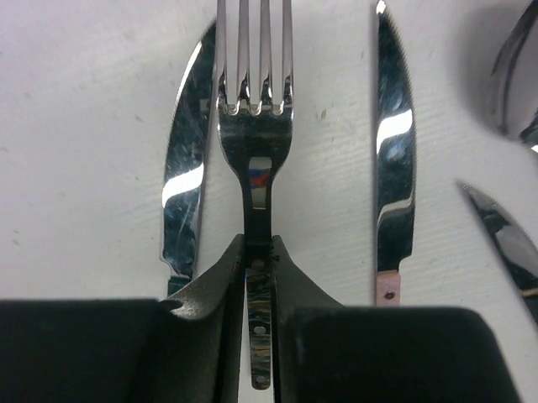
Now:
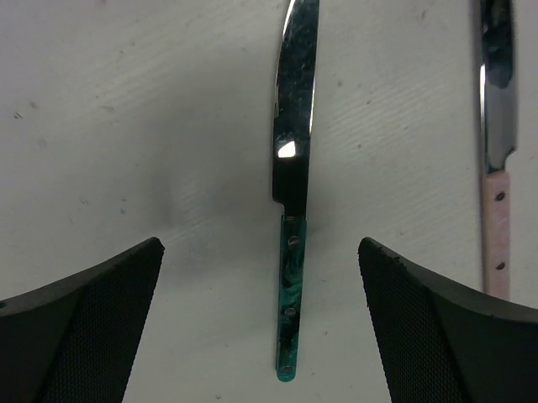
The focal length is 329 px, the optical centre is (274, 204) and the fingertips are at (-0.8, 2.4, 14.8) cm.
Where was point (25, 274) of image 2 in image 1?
out of view
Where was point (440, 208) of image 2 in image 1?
[333, 293]
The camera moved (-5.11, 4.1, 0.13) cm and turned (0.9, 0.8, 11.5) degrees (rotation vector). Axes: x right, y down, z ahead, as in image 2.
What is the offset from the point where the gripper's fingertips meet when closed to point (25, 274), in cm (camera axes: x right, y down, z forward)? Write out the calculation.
In image 1: out of view, so can't triangulate
Estimated depth ≈ 16.9 cm
Right of the camera ≈ -13.0 cm
Down from the camera ≈ 3.7 cm
From the fingertips = (right, down, depth) - fingertips = (-13.0, 3.7, 16.9) - (-0.8, 2.4, 14.8) = (-12.2, 1.3, 2.1) cm
Would the fingertips close on that exact spot? no
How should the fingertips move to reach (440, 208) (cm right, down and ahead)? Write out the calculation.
In image 1: (333, 293)
Lens distortion: small
Corrected for the turn = (333, 293) rotated by (-0.9, -0.8, -11.5) degrees = (346, 285)
Disparity in x = 346 - 440 = -94 px
Pixels from centre = 346 - 274 = 72 px
Depth = (focal length · move right - pixels from centre · move ahead) / disparity = (329 · (-5.11) - 72 · 0.13) / (-94) = (-1681.19 - 9.36) / (-94) = -1690.55 / (-94) = 18.0 cm
Right of the camera = (x - centre x) · depth / focal length = (440 - 274) · 18.0 / 329 = 9.1 cm
Down from the camera = (y - centre y) · depth / focal length = (208 - 204) · 18.0 / 329 = 0.2 cm
From the fingertips = (right, down, depth) - fingertips = (9.1, 0.2, 18.0) - (-0.8, 2.4, 14.8) = (9.9, -2.2, 3.2) cm
Would the fingertips close on that exact spot? no
